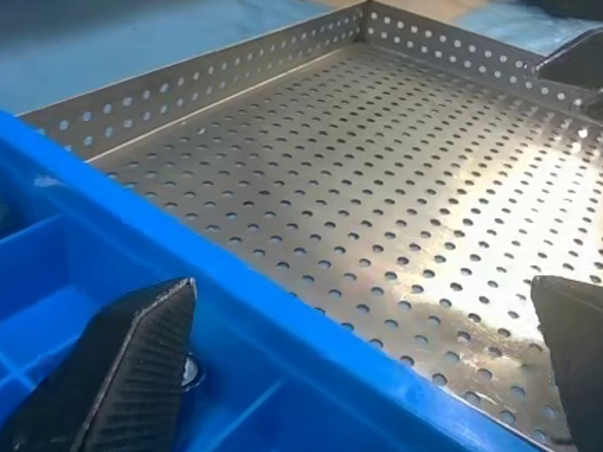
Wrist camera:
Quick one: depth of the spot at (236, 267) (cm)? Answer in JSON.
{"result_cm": 17.9}
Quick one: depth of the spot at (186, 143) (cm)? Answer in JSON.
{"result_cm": 34.8}
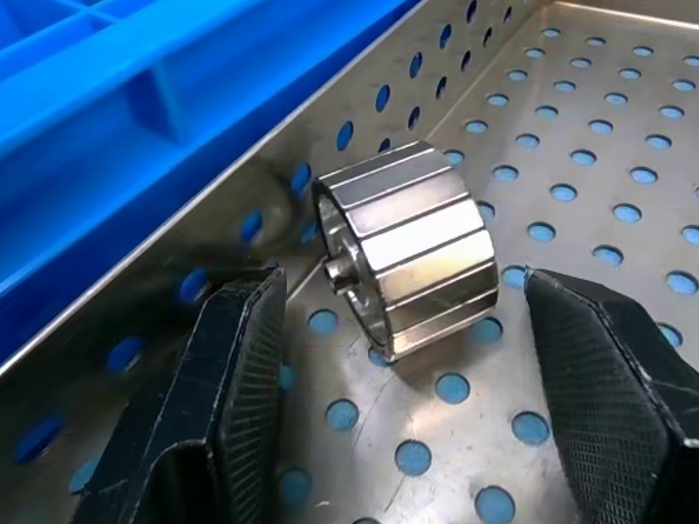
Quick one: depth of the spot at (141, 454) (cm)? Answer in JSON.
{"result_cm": 6.2}
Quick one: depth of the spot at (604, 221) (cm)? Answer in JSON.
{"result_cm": 12.3}
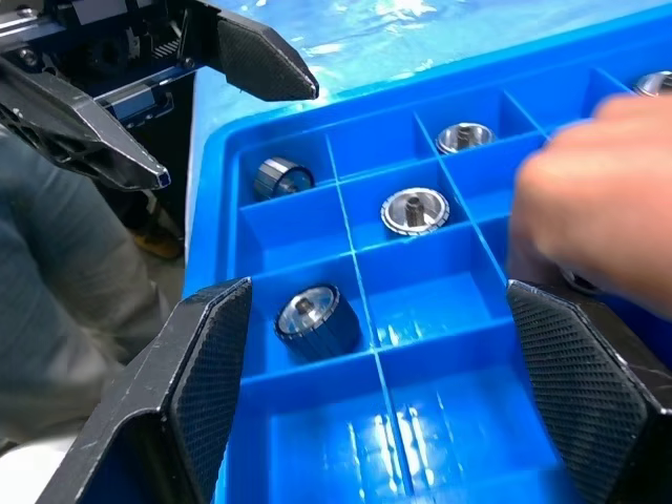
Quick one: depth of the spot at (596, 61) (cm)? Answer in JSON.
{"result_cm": 22.2}
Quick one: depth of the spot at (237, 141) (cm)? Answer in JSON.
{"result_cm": 23.2}
